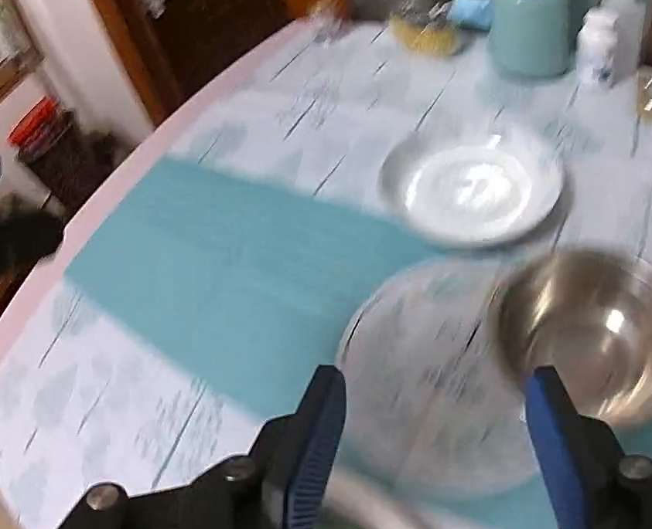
### Estimate the real-world distance between the surface at column 323, row 327 and the surface at column 416, row 239.
A: 21.0 centimeters B: 36.8 centimeters C: 12.0 centimeters
C

### Compute the norm of the vector from the surface at column 467, row 498 to the surface at column 619, row 28.
A: 92.0 centimeters B: 55.4 centimeters
B

### closer one? the surface at column 416, row 239 / the surface at column 411, row 106
A: the surface at column 416, row 239 B: the surface at column 411, row 106
A

### So how far away from us is the surface at column 551, row 342 in this picture?
A: 20.2 centimeters B: 33.5 centimeters C: 7.3 centimeters D: 12.2 centimeters
B

### Depth of the surface at column 390, row 93 from the viewer?
A: 17.6 centimeters B: 59.2 centimeters C: 9.6 centimeters D: 32.3 centimeters
B

### How far is the surface at column 619, row 28 from me, looking through this camera?
A: 44.8 centimeters B: 22.1 centimeters
A

### What's the camera's distance to the surface at column 467, row 498?
A: 52.0 centimeters B: 93.2 centimeters C: 16.2 centimeters D: 29.0 centimeters
D

### If I'm looking through this camera, how far away is the surface at column 323, row 327?
A: 26.1 centimeters B: 10.6 centimeters C: 40.8 centimeters D: 16.6 centimeters
C

